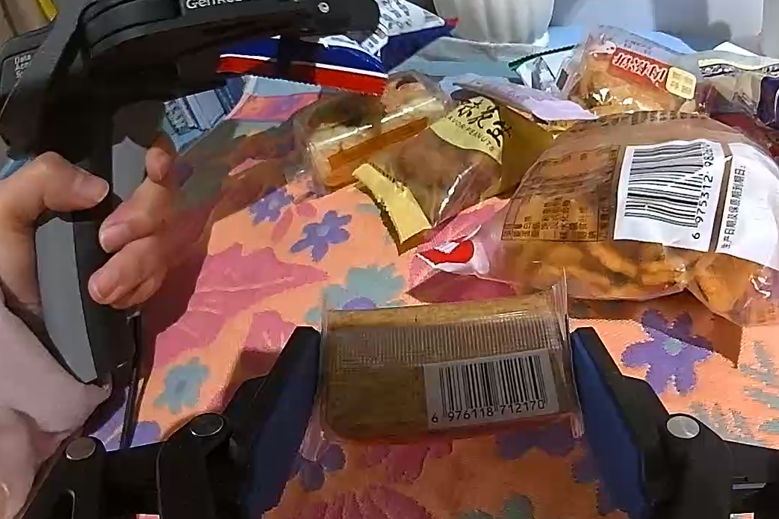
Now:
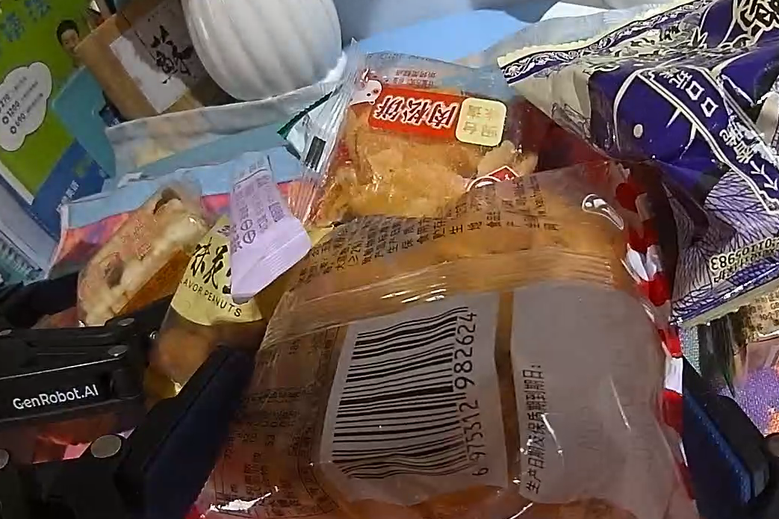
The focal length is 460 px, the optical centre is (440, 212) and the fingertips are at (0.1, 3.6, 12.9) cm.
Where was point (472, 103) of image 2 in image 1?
[675, 71]
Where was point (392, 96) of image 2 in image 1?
[624, 54]
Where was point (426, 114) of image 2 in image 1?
[647, 70]
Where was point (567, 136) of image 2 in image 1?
[733, 115]
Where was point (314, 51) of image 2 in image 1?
[534, 19]
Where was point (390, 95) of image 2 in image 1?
[623, 53]
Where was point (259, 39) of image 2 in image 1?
out of view
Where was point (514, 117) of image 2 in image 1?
[702, 91]
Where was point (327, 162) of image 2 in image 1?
[570, 86]
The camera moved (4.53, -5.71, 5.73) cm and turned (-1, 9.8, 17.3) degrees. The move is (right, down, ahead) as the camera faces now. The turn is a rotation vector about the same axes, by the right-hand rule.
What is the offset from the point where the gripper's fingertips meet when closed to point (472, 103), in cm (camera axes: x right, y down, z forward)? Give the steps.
Same point in image 1: (675, 71)
Lens distortion: too large to triangulate
Estimated depth: about 14.0 cm
Right of the camera = (x - centre x) * depth / focal length = (472 - 440) * 14.0 / 460 = 1.0 cm
Down from the camera = (y - centre y) * depth / focal length = (103 - 212) * 14.0 / 460 = -3.3 cm
Offset = (right, down, depth) - fingertips = (1.0, -3.3, 14.0) - (0.1, 3.6, 12.9) = (0.9, -6.9, 1.1) cm
If I closed now, would that point be between the fingertips? no
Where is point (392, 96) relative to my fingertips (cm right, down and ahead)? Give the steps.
Same point in image 1: (624, 54)
Lens distortion: too large to triangulate
Estimated depth: about 14.5 cm
Right of the camera = (x - centre x) * depth / focal length = (392 - 440) * 14.5 / 460 = -1.5 cm
Down from the camera = (y - centre y) * depth / focal length = (96 - 212) * 14.5 / 460 = -3.7 cm
Offset = (right, down, depth) - fingertips = (-1.5, -3.7, 14.5) - (0.1, 3.6, 12.9) = (-1.6, -7.3, 1.6) cm
If I closed now, would that point be between the fingertips? no
